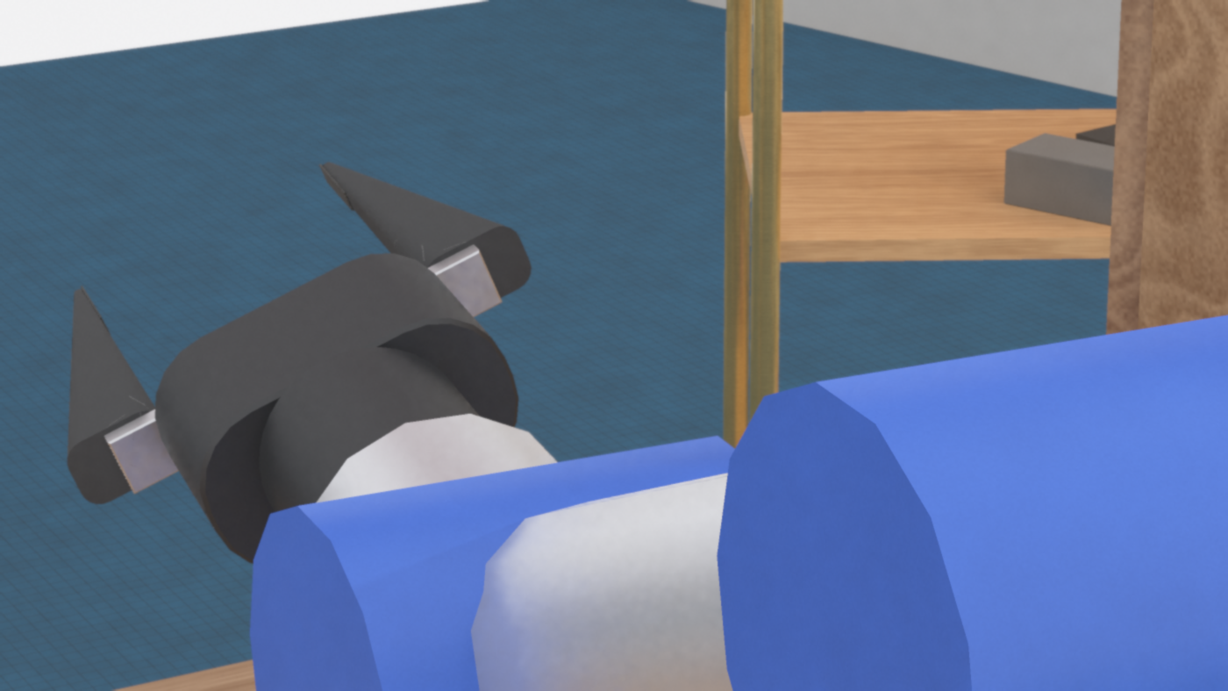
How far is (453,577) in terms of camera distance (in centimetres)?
76.6

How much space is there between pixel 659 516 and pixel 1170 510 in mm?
154

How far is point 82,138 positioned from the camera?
4.935 m

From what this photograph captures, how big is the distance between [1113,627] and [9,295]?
3819mm

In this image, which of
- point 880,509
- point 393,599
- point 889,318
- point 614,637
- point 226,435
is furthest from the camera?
point 889,318

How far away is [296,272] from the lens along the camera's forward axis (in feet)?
14.388

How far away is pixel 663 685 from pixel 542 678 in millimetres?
50

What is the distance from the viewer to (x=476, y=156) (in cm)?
485.0

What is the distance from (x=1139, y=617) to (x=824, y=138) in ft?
5.836

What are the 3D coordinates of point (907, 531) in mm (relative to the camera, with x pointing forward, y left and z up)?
(578, -47, -30)

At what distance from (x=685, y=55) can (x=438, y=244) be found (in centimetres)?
436.3

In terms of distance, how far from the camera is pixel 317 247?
4476 millimetres

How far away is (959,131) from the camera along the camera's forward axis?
2.360m

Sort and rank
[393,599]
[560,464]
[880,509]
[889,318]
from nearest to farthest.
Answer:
1. [880,509]
2. [393,599]
3. [560,464]
4. [889,318]

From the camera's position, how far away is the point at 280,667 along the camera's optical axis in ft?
2.672

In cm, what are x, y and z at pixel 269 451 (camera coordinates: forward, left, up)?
(91.5, 8.8, -2.7)

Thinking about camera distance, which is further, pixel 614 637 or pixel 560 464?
pixel 560 464

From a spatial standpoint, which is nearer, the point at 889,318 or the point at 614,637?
the point at 614,637

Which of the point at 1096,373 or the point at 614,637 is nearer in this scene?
the point at 1096,373

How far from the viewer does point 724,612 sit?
64.9 cm

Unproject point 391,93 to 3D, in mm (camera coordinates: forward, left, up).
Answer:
(5150, 318, 361)

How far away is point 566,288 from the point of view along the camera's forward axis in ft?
14.180

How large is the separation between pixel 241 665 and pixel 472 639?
49.2cm
